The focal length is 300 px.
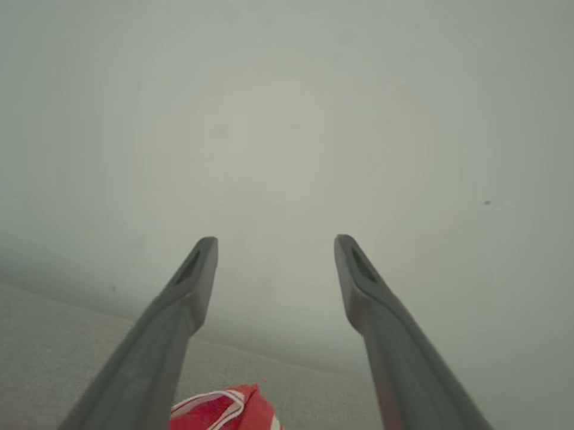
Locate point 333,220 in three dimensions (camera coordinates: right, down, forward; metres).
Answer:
(0.058, 0.006, 0.362)

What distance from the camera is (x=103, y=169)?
35.1cm

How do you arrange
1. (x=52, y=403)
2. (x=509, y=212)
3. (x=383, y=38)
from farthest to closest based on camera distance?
1. (x=509, y=212)
2. (x=383, y=38)
3. (x=52, y=403)

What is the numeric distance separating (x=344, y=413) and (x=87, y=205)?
380 mm

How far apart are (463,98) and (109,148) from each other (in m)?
0.397

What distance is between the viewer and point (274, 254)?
38.3 centimetres

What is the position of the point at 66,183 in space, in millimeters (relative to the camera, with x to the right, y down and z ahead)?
(-272, -39, 359)

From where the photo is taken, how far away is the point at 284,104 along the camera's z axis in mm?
321

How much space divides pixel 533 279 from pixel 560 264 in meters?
0.038

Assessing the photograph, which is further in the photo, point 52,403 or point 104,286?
point 104,286

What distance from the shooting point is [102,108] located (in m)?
0.328

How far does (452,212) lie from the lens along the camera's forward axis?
0.352 m

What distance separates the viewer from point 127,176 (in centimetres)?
35.3

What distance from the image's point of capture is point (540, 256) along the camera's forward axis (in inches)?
14.36

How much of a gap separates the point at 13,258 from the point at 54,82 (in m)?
0.261

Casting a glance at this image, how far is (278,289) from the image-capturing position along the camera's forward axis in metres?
0.403

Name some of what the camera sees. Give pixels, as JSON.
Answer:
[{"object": "garment", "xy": [226, 412]}]

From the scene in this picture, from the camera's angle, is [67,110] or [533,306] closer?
[67,110]
